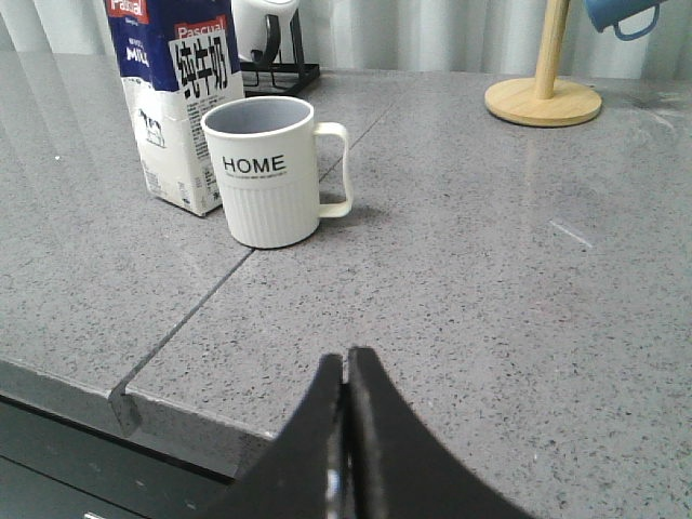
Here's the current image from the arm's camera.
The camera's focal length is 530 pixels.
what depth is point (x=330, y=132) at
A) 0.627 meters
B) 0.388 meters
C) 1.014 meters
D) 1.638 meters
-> B)
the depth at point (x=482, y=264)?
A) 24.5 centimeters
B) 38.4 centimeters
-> B)
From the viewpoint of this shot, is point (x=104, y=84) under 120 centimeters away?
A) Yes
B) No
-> A)
